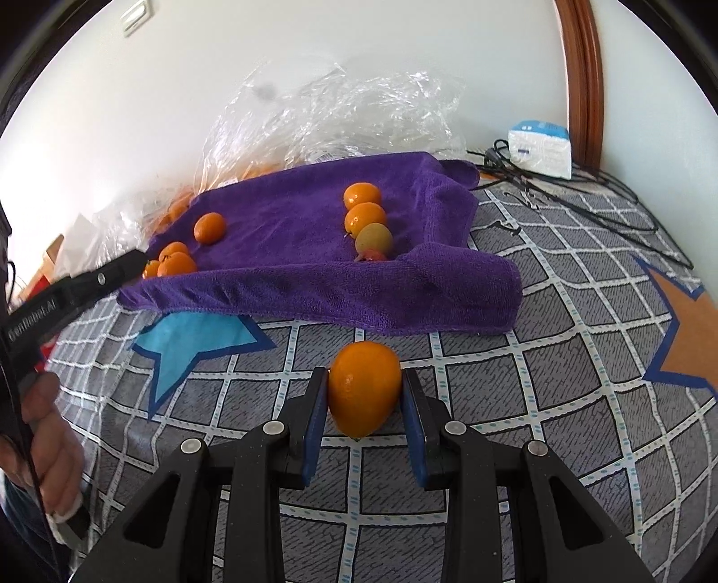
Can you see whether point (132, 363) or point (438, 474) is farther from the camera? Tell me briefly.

Measured from the camera, the farther of point (132, 363) and point (438, 474) is point (132, 363).

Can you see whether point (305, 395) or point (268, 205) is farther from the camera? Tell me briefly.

Measured from the camera, the farther of point (305, 395) and point (268, 205) is point (268, 205).

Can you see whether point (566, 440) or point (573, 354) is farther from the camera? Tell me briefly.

Measured from the camera, the farther of point (566, 440) and point (573, 354) is point (573, 354).

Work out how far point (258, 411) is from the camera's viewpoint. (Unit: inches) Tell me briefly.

The distance between the lens and point (258, 411) is 5.4 in.

